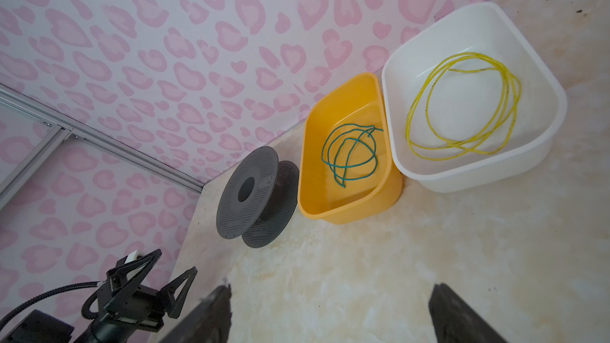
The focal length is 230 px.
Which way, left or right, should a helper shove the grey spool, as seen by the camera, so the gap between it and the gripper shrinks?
right

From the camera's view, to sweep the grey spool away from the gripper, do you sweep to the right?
no

